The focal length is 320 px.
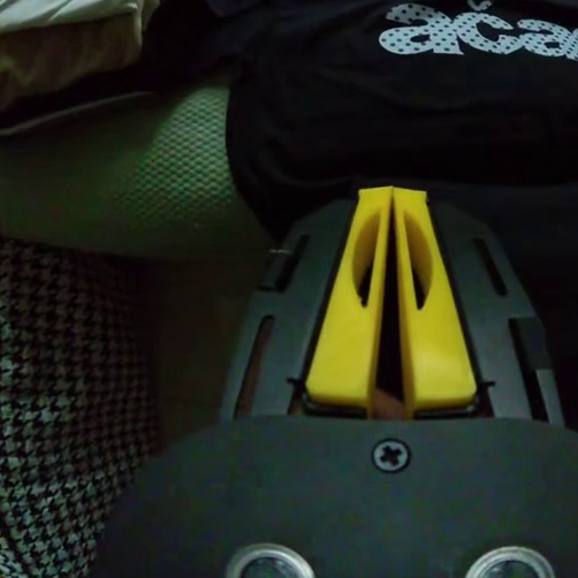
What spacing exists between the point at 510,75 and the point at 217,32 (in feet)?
1.172

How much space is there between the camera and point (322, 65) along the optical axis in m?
0.290

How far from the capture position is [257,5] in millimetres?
312

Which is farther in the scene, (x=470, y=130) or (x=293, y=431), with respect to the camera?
(x=470, y=130)

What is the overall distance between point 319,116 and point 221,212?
0.142 meters

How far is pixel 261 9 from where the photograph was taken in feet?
1.018

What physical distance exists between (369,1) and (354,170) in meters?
0.231

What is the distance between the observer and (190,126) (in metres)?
0.328

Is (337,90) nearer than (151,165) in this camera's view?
Yes

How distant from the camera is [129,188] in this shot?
35.3cm

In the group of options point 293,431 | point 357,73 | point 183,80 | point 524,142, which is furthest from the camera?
point 183,80

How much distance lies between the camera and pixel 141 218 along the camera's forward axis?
1.202ft

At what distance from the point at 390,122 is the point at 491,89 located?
0.384ft

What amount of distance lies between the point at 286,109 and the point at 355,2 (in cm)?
17.6

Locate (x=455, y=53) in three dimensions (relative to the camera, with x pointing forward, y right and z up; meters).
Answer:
(0.249, 0.165, 0.250)

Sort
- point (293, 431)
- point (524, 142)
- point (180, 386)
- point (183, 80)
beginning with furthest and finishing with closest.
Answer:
point (180, 386), point (183, 80), point (524, 142), point (293, 431)

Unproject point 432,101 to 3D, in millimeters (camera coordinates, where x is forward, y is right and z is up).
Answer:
(257, 133, 182)

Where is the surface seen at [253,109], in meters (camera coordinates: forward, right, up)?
(0.307, -0.046, 0.180)

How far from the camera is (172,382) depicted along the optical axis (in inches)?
35.73

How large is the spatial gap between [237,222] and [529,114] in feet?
1.089

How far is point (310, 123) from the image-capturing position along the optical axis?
0.294m

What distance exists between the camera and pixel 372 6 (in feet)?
0.913

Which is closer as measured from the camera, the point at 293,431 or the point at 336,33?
the point at 293,431
